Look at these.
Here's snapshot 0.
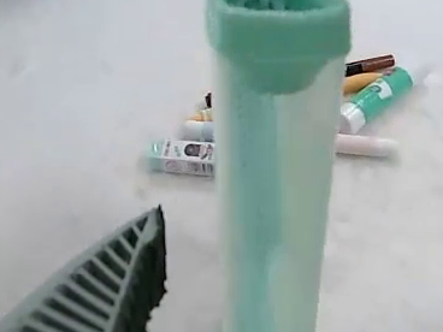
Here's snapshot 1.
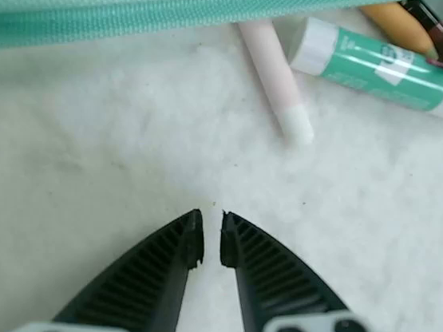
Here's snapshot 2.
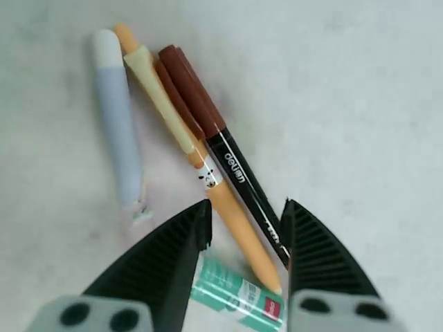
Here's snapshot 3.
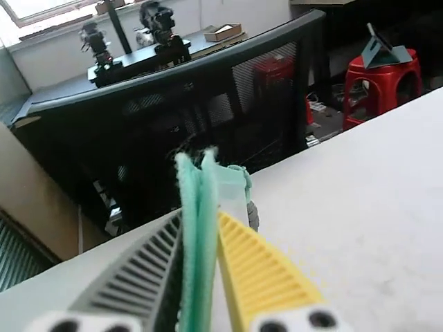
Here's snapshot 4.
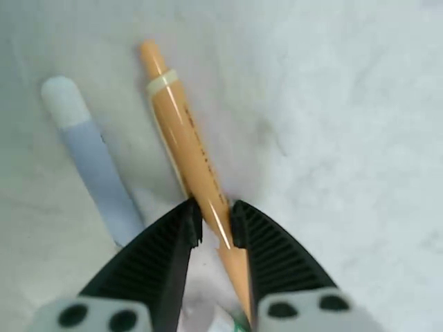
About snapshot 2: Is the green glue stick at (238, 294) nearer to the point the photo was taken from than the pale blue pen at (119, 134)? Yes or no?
No.
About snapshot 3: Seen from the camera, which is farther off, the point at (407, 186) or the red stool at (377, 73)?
The red stool at (377, 73).
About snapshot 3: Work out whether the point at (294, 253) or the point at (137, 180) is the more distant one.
The point at (137, 180).
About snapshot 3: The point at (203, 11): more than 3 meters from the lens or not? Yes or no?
No.
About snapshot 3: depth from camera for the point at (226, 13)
2.185 meters.
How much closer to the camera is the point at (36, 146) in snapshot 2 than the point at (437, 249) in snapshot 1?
0.035 meters.
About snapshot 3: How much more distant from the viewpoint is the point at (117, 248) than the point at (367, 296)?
0.181 meters.
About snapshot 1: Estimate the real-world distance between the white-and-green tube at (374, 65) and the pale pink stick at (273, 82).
0.046 meters.
